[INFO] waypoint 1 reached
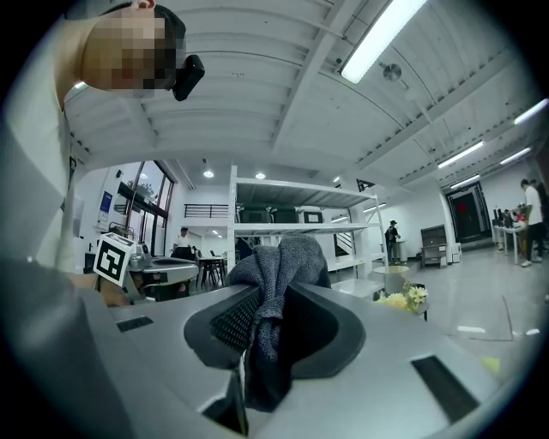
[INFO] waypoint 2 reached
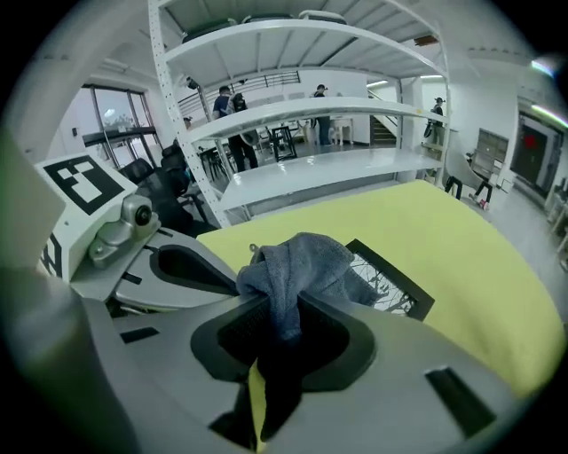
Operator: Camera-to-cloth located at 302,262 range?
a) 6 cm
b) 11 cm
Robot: b)
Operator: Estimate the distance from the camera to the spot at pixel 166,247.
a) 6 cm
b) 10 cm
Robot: b)
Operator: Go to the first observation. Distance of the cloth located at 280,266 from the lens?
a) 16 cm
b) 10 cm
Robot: b)
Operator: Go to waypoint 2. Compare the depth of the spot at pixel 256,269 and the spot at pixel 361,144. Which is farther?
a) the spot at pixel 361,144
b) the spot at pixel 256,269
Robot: a)
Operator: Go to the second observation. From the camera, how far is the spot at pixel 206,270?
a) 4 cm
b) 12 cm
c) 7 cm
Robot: b)
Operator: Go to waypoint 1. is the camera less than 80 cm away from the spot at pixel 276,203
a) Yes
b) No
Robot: b)
